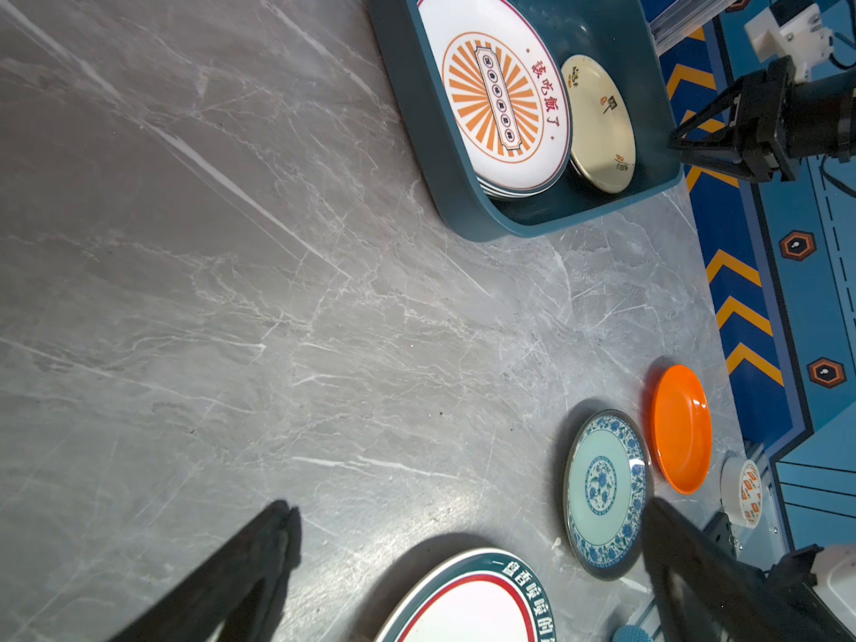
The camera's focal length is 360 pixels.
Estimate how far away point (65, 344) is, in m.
0.173
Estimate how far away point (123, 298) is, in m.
0.187
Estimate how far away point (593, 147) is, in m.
0.435
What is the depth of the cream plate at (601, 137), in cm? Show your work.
Actual span ≈ 15.3 cm
Edge pixels: (592, 59), (607, 192)
Span in pixels = √((607 - 592)² + (192 - 59)²) = 134 px
Depth = focal length · actual span / span in pixels = 360 · 15.3 / 134 = 41.1 cm
